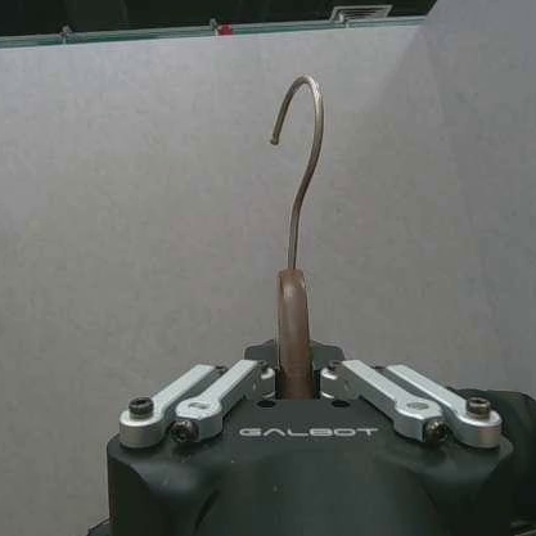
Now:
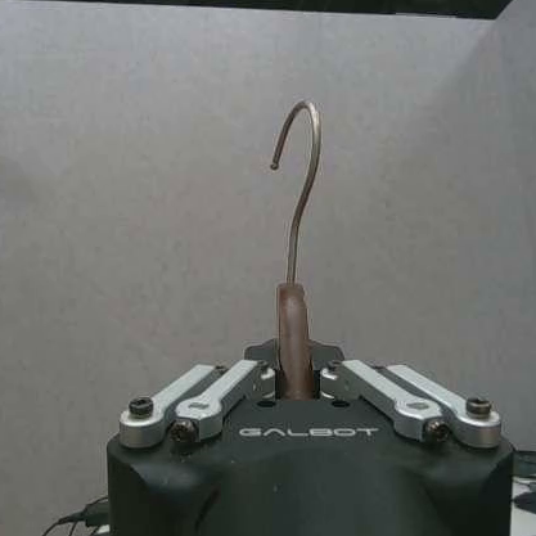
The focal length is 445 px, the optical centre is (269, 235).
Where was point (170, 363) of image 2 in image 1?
[151, 385]
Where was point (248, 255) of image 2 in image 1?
[214, 274]
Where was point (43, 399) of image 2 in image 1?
[34, 435]
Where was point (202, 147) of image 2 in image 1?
[158, 176]
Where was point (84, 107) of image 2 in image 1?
[39, 150]
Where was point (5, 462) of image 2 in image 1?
[6, 499]
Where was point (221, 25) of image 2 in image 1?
[164, 55]
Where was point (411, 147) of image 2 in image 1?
[356, 153]
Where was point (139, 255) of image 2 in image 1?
[110, 287]
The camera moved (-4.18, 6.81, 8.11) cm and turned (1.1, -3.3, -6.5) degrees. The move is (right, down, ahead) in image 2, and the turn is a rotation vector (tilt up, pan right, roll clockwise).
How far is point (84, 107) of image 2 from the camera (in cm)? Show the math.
Match in image 1: (39, 150)
Lens distortion: small
Corrected for the turn = (39, 150) rotated by (-1.1, 3.3, 6.5) degrees = (81, 138)
Shift in y = 138 − 107 = 31 px
Pixels from centre = 138 − 235 = -97 px
Depth = (focal length × move down − pixels from centre × move ahead) / shift = (445 × 6.81 − (-97) × 8.11) / 31 = (3030.45 − (-786.67)) / 31 = 3817.12 / 31 = 123.1 cm
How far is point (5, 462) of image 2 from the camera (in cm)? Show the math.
Match in image 1: (6, 499)
Lens distortion: too large to triangulate
Estimated depth ≈ 98.0 cm
